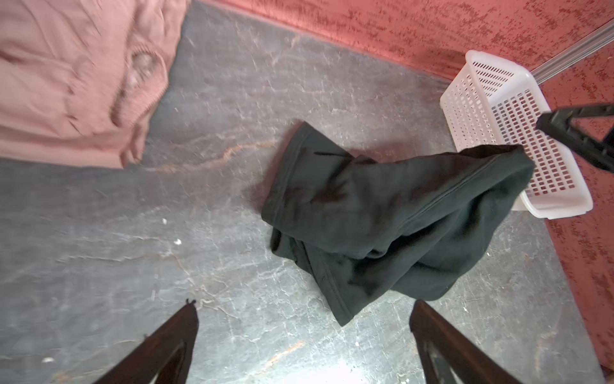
The black shorts at column 382, row 213: how far in front of the fingers, along the direction the hand points?
=> 17.5 cm.
Do the fingers need to come up or go down in the wrist cam's view to aim at the pink shorts at column 66, row 83?
=> Up.
Could you work out how far sideways the hand has to go to line up with the black shorts at column 382, row 213?
=> 10.4 cm to the right.
How far does the hand have to reach forward to get level with the pink shorts at column 66, row 83?
=> 19.5 cm.
what sideways move puts the gripper in line with the pink shorts at column 66, row 83?
=> 25.1 cm to the left.
